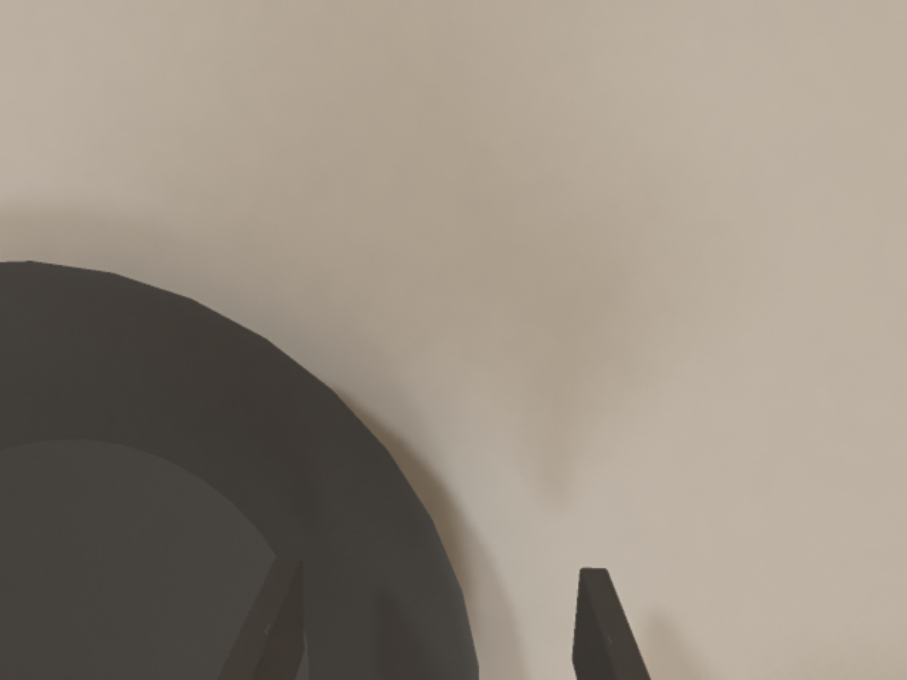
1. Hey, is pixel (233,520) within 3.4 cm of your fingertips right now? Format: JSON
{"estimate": false}
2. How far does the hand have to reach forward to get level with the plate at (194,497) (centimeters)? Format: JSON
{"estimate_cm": 3.4}
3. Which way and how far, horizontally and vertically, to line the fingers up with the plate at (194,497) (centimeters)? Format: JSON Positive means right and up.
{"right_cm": -5.6, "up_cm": 0.5}
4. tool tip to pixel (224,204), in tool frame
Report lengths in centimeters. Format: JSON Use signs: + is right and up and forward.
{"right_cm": -4.8, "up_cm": 7.0, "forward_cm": 4.5}
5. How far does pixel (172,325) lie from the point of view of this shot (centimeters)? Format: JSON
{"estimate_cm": 13.1}
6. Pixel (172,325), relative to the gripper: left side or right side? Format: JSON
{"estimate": "left"}
